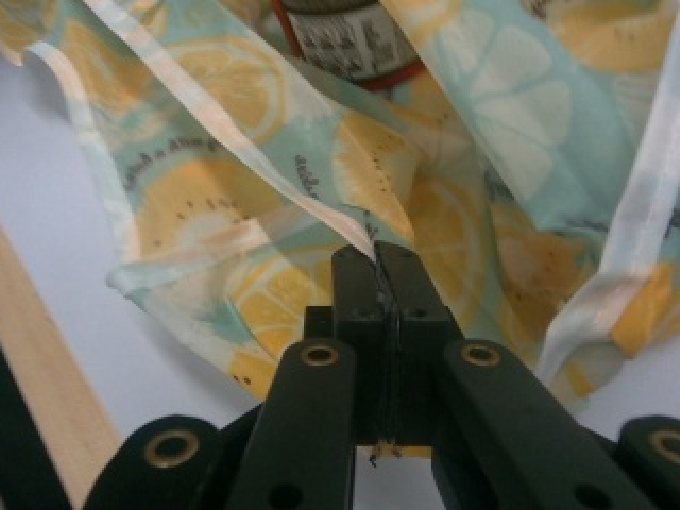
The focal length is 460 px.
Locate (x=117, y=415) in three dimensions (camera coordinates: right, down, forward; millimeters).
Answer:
(-76, 55, 156)

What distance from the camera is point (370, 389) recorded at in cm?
7.7

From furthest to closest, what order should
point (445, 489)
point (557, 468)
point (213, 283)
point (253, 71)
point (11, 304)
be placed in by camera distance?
point (11, 304)
point (253, 71)
point (213, 283)
point (445, 489)
point (557, 468)

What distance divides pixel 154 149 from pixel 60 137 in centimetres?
9.2

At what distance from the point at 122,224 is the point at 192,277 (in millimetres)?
30

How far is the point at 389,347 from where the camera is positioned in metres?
0.08

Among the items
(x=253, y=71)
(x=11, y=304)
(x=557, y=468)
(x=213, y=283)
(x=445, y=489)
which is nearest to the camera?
(x=557, y=468)

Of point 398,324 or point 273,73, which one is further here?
point 273,73

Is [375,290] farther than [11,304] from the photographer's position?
No

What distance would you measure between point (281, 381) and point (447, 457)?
29 millimetres

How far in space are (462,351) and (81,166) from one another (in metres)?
0.20

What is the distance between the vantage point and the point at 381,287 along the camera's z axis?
89mm

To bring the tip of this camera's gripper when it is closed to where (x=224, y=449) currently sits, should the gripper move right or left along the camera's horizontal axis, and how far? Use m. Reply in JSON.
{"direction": "left", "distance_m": 0.021}

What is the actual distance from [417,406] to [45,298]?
166 mm

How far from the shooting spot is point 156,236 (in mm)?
135

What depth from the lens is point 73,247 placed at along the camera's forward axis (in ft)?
0.62

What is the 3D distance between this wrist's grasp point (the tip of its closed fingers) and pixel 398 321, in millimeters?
37

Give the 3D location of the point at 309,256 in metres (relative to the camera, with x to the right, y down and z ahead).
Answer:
(-0.008, 0.000, 0.127)

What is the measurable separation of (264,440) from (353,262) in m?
0.05

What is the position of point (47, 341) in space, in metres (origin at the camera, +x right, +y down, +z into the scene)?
(-0.112, 0.033, 0.175)

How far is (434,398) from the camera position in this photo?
75mm

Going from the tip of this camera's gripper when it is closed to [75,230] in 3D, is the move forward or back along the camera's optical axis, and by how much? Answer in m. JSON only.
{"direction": "forward", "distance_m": 0.079}

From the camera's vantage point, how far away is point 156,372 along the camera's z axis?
16.0cm

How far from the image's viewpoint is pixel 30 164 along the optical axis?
216 millimetres

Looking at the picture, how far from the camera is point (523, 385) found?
0.06 meters

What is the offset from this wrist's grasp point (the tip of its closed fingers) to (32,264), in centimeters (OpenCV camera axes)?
(-13.4, -0.2, 7.6)

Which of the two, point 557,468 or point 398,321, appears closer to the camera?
point 557,468
